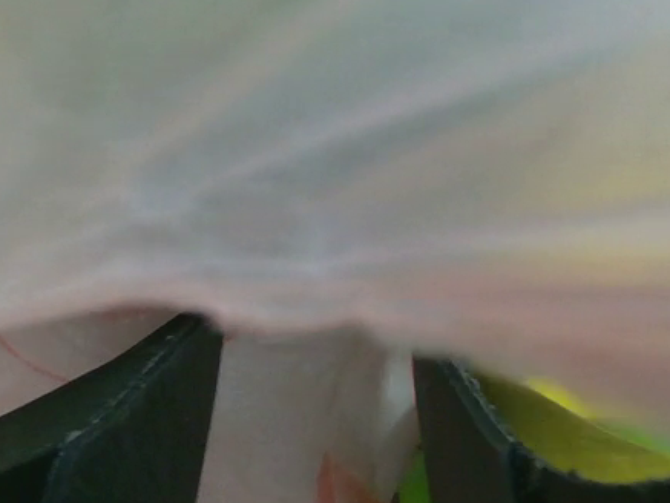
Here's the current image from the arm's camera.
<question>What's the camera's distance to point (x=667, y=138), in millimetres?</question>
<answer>The camera is 149 mm from point (x=667, y=138).</answer>
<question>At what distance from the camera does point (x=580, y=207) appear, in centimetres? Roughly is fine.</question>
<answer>15 cm.</answer>
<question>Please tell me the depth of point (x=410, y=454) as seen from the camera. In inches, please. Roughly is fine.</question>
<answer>About 6 in.</answer>
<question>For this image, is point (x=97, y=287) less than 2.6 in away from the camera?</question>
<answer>no</answer>
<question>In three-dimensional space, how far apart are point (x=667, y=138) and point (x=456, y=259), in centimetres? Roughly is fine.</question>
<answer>Roughly 6 cm in a straight line.</answer>
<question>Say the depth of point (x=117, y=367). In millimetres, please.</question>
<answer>Approximately 105 mm.</answer>
